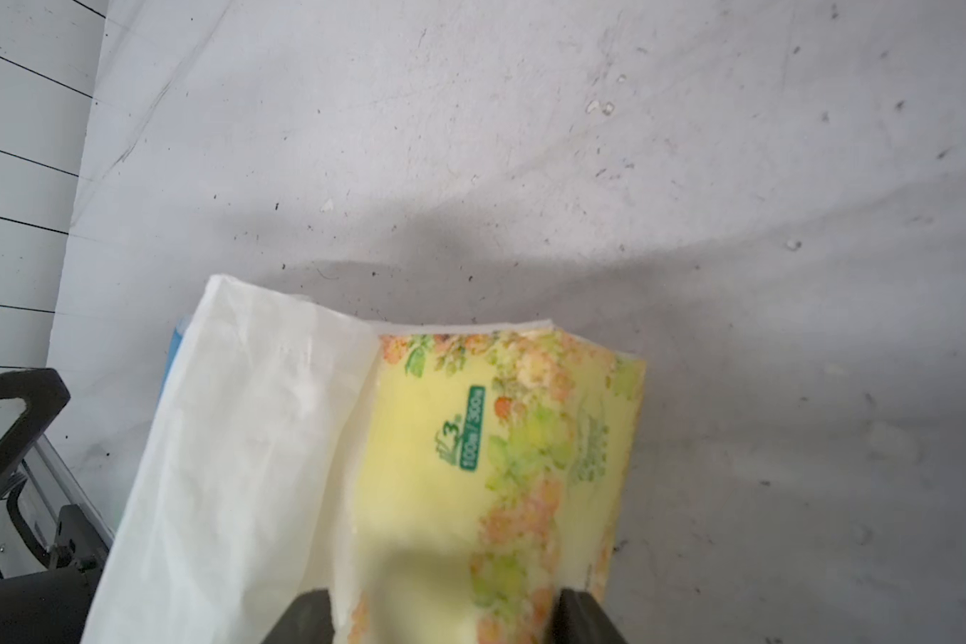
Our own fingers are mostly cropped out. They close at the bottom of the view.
1. If the end effector wanted to touch the yellow pack seen at (428, 481), how should it shift along each of its own axes?
4 mm to the left / 24 mm up / 10 mm forward
